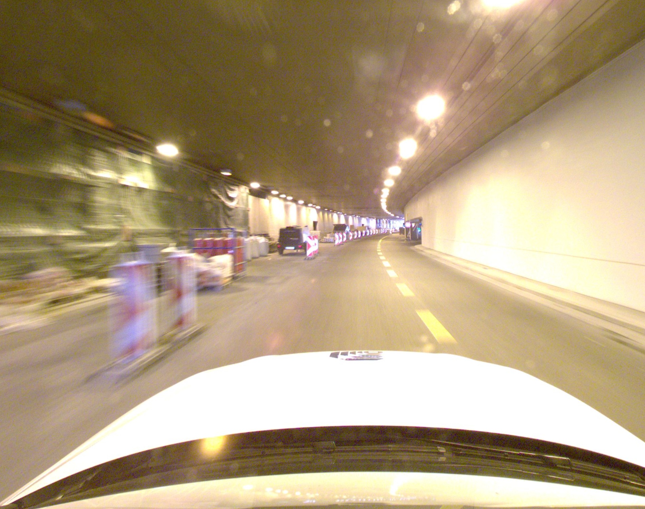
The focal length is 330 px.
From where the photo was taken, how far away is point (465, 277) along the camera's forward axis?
9475 millimetres

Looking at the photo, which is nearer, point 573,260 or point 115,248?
point 573,260

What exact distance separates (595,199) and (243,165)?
514 inches

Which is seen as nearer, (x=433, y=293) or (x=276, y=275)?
(x=433, y=293)

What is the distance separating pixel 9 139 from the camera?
7344 mm

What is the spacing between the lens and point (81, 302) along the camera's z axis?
7.76 meters

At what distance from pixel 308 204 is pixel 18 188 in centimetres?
3107

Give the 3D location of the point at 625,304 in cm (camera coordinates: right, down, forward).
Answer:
(520, 85, 520)

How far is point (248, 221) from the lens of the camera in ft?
69.0

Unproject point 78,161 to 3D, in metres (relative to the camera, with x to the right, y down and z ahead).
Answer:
(-6.31, -2.42, 8.99)

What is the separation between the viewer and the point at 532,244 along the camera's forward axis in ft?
26.7

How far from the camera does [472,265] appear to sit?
11547mm

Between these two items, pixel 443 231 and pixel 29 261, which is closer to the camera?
pixel 29 261

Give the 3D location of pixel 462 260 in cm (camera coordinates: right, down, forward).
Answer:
(597, 23, 1332)

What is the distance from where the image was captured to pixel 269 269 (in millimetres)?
12965

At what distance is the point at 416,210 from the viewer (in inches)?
1090

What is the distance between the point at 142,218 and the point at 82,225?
253 cm

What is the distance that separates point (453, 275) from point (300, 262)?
7407mm

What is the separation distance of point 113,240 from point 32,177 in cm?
271

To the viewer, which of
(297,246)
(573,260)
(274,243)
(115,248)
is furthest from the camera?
(274,243)

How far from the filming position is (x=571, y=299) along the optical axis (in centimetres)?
586

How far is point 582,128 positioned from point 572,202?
151cm

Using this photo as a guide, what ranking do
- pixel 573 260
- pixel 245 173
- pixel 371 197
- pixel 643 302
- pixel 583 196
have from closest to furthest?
pixel 643 302 < pixel 583 196 < pixel 573 260 < pixel 245 173 < pixel 371 197
